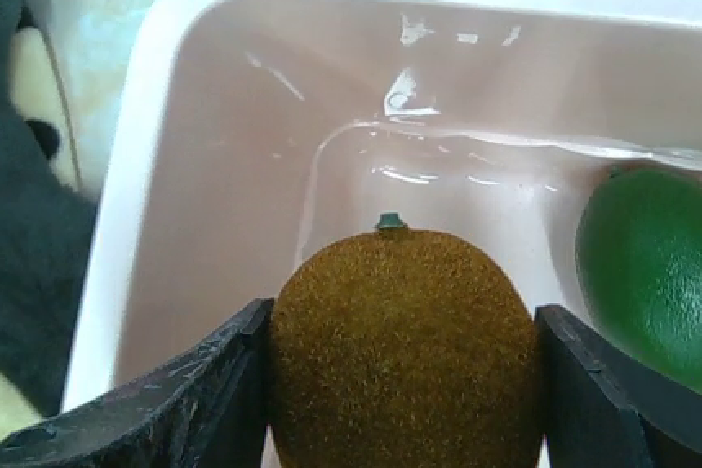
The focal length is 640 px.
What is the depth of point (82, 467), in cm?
6.1
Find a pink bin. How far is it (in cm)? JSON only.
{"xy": [152, 126], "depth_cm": 14.8}
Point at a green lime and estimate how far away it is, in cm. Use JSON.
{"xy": [676, 276], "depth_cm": 21.5}
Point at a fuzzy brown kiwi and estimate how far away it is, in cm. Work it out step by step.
Position in the image: (405, 395)
Endpoints: (270, 392), (539, 392)
Span in the image = 539 - 270 = 269 px
Real span ~ 5.2 cm
Distance from the camera = focal length * real span / span in the image = 640 * 5.2 / 269 = 12.4 cm
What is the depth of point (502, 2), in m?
0.149
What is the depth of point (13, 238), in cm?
24.4
